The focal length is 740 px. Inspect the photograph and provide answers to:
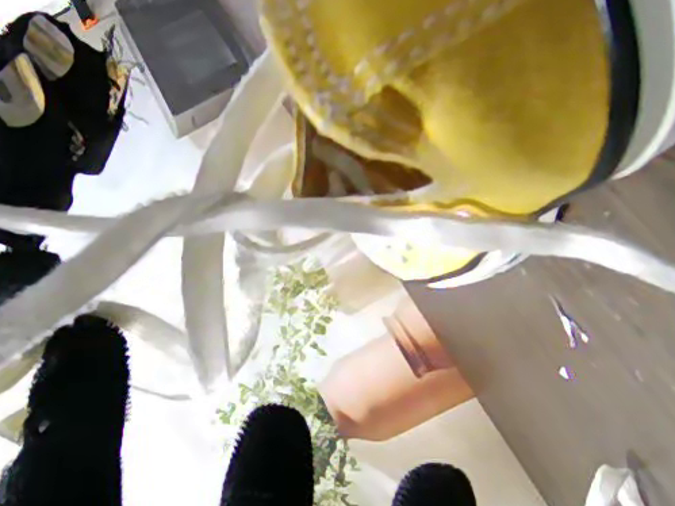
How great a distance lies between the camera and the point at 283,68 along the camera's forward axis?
9.2cm

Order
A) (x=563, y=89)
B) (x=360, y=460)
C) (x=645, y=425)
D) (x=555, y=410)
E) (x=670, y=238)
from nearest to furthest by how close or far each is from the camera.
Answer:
(x=563, y=89) → (x=670, y=238) → (x=645, y=425) → (x=555, y=410) → (x=360, y=460)

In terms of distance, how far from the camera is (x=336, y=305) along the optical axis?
0.644 meters

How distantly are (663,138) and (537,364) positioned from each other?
26.0 cm

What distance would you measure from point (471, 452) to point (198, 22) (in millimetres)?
571

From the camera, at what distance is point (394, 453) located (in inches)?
22.51

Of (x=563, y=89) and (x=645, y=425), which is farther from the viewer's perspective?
(x=645, y=425)

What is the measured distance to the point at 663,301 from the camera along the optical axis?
20.0cm

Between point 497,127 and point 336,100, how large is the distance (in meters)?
0.020

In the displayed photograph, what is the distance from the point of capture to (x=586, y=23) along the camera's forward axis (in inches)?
3.57

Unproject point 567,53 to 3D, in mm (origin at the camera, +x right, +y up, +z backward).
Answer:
(26, 23, -92)

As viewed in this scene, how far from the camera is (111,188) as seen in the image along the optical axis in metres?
0.767

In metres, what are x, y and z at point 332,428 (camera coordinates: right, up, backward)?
(-0.007, -0.139, -0.592)

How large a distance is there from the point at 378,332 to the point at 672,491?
14.32 inches

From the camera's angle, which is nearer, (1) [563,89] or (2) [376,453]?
(1) [563,89]

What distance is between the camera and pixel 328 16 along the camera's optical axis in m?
0.089

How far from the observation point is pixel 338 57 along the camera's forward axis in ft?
0.290

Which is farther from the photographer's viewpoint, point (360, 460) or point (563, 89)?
point (360, 460)

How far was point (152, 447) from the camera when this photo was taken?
0.621 meters

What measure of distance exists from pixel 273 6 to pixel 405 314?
21.11 inches

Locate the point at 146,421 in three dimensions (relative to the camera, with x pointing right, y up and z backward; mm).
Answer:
(-170, -150, -635)

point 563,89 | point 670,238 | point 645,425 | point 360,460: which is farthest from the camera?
point 360,460
